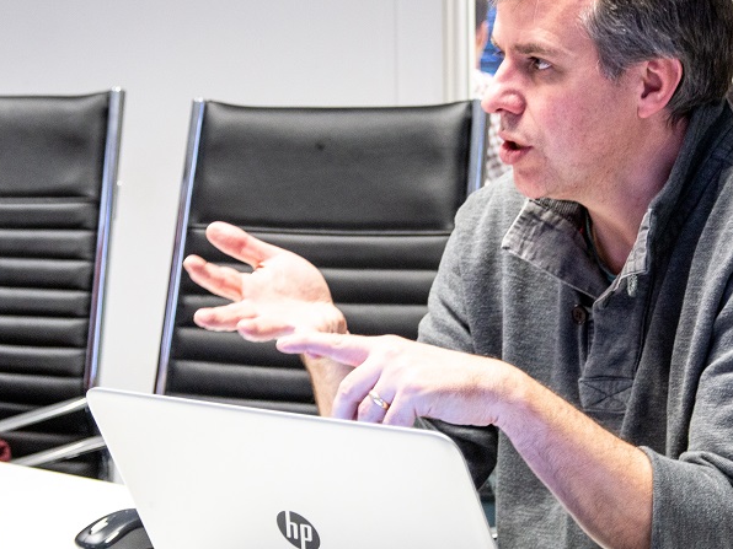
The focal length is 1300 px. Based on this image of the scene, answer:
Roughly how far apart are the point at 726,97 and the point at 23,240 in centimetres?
132

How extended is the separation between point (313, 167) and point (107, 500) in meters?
0.71

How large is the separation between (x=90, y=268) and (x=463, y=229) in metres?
0.88

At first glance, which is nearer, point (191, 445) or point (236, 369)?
point (191, 445)

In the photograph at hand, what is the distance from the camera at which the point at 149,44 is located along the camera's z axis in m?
3.61

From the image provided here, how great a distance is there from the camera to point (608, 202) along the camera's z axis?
1398 mm

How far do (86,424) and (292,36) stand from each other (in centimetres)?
152

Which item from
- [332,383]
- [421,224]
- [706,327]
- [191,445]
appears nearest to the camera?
[191,445]

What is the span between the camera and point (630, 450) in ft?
3.78

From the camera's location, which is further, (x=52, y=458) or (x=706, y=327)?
(x=52, y=458)

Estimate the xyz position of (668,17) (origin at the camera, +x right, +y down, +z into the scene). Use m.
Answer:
(0.31, -0.26, 1.34)

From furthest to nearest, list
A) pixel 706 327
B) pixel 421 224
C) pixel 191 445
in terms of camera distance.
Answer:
pixel 421 224, pixel 706 327, pixel 191 445

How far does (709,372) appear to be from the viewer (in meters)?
1.22

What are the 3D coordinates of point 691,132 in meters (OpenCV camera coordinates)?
(0.33, -0.15, 1.34)

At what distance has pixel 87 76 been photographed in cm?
371

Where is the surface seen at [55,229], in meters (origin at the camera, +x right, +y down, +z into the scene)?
(-0.54, -0.08, 2.25)

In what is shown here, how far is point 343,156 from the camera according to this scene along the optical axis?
1.96m

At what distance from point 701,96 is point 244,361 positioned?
0.94 meters

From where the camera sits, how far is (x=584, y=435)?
1.13m

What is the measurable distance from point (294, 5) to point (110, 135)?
1.38 metres

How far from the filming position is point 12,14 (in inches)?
148

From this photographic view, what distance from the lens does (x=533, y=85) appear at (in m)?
1.37

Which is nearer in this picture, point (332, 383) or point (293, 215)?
point (332, 383)
